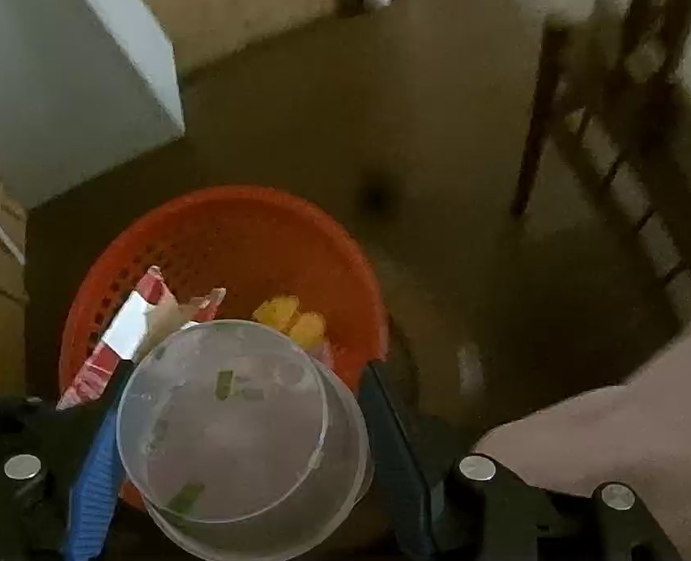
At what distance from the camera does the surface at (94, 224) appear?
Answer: 42.3 in.
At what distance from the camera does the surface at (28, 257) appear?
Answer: 42.1 in.
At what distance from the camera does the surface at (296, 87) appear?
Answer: 46.6 in.
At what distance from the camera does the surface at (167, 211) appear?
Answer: 12.7 in.
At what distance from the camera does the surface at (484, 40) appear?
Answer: 45.5 in.
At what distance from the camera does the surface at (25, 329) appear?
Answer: 38.6 in.
